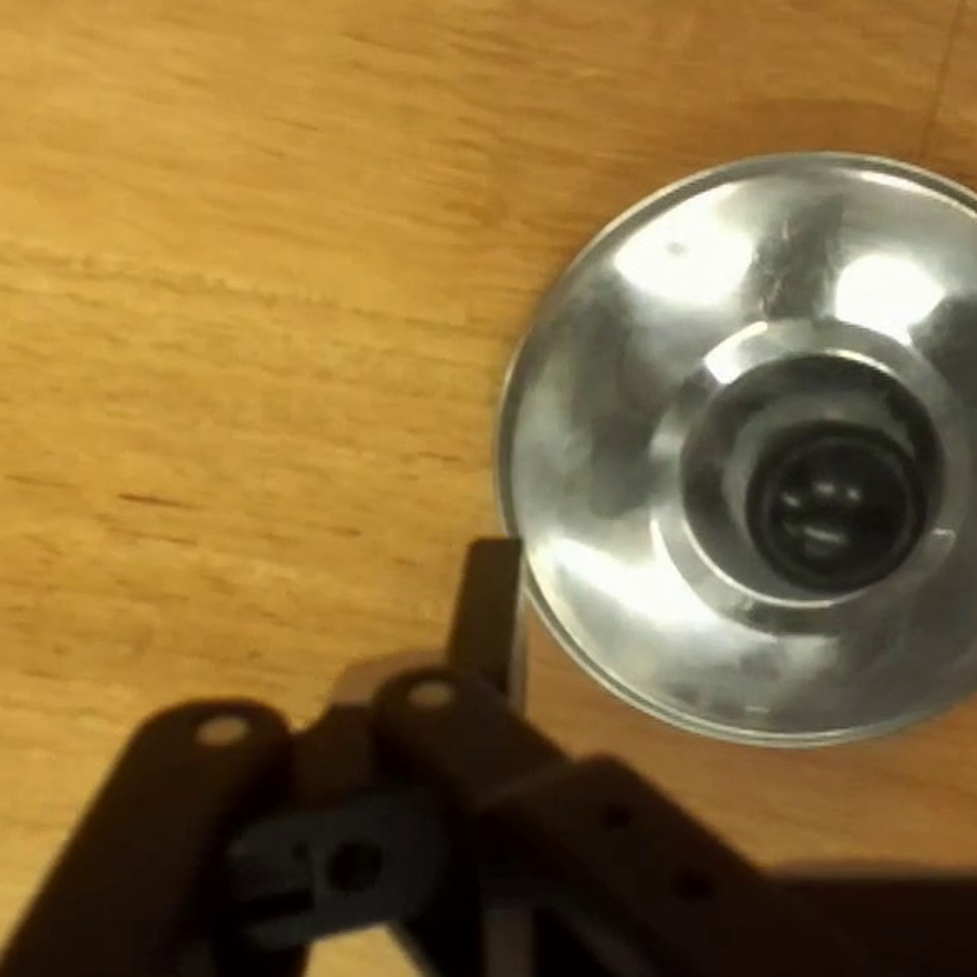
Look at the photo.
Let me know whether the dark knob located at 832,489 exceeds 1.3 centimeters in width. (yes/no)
yes
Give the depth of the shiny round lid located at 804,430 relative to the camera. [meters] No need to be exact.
0.17 meters
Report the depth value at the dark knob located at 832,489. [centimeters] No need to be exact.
17 centimeters
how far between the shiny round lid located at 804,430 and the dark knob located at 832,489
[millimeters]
9 millimeters
